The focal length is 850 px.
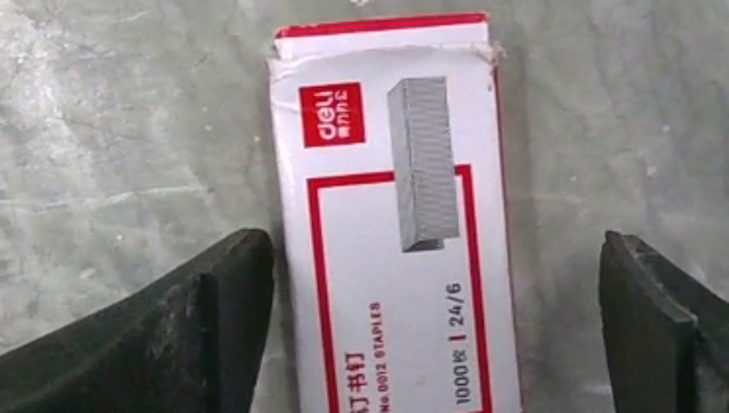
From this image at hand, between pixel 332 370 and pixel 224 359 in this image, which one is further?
pixel 332 370

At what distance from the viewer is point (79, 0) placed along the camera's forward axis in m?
0.16

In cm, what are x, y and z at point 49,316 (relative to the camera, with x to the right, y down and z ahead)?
(-5.6, 1.9, 16.2)

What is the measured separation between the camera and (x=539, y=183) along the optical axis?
0.506 ft

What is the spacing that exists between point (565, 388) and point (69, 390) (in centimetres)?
10.0

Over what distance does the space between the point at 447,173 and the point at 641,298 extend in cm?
4.5

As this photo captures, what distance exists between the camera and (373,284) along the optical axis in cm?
14.8

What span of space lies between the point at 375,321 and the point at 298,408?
0.083 feet

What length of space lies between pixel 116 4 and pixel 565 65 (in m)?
0.08

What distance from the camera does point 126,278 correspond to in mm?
161

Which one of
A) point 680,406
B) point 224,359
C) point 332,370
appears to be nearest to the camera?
point 680,406

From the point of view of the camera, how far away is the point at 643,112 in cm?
15.1

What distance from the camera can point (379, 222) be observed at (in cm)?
14.6

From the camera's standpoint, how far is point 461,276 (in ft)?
0.48

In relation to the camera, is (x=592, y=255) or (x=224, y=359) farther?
(x=592, y=255)

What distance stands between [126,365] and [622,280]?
2.68 inches

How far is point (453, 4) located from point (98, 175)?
0.07 meters

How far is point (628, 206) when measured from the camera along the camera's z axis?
154mm

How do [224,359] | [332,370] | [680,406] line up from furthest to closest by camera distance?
[332,370]
[224,359]
[680,406]

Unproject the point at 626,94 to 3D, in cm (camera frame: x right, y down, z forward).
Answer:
(4.8, -2.0, 15.1)

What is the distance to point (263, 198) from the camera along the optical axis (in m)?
0.16

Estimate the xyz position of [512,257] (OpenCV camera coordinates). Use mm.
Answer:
(28, 9, 157)
